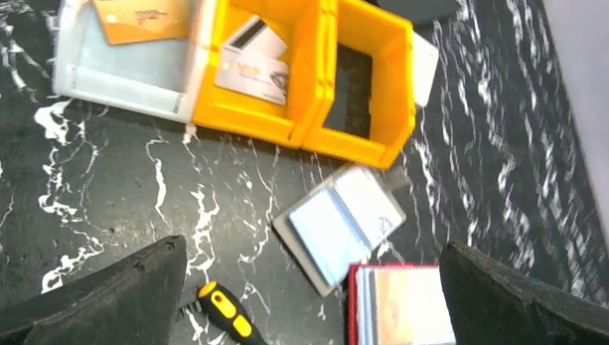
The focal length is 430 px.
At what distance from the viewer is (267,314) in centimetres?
44.6

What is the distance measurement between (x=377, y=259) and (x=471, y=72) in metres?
0.37

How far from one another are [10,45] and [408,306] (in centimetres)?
49.7

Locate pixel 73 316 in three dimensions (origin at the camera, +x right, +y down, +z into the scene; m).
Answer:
(-0.044, 0.028, 0.081)

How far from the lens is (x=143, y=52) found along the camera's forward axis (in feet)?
1.50

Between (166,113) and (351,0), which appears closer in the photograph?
(166,113)

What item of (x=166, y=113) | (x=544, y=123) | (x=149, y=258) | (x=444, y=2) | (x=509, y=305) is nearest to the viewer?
(x=509, y=305)

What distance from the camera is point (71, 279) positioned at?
37.8cm

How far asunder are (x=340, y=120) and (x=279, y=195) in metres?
0.13

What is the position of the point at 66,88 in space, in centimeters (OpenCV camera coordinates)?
(-21.0, -7.3, 38.6)

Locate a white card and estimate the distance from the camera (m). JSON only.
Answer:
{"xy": [253, 71], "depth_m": 0.506}

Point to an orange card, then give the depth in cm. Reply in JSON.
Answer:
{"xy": [143, 6], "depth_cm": 46.5}

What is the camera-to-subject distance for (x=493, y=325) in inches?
4.03

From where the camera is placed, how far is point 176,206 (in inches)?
17.11

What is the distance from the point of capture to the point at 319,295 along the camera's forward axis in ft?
1.56

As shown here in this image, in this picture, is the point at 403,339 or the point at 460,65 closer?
the point at 403,339

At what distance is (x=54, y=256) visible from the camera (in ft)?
1.24

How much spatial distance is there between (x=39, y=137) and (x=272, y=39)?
0.903 ft

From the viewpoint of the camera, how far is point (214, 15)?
419 millimetres
